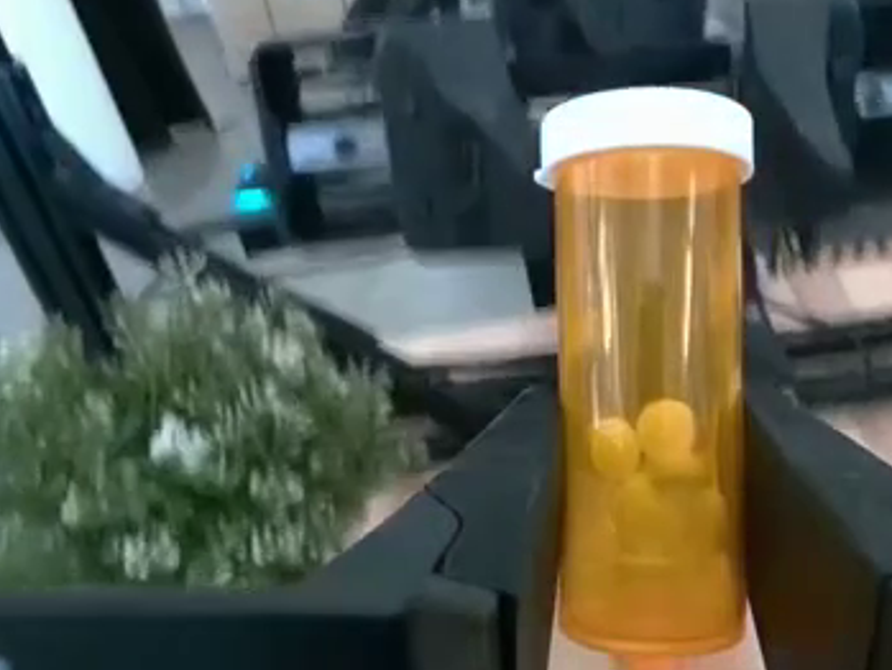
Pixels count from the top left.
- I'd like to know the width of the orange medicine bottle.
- It measures about 0.021 metres.
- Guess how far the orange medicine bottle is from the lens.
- Somewhere near 0.093 metres.
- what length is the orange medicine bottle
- Around 0.063 metres, longest side.
